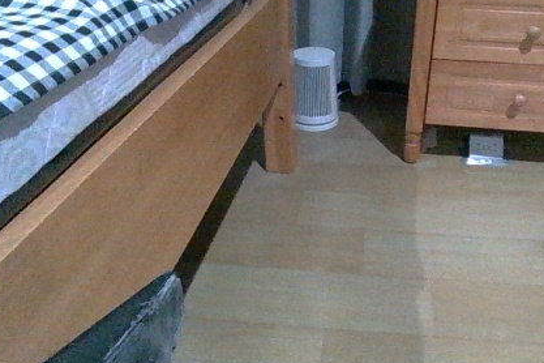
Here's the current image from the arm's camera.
Input: Under 0.7 meters from my fingertips to the checked cloth at pixel [12, 29]? (yes/no)
Output: yes
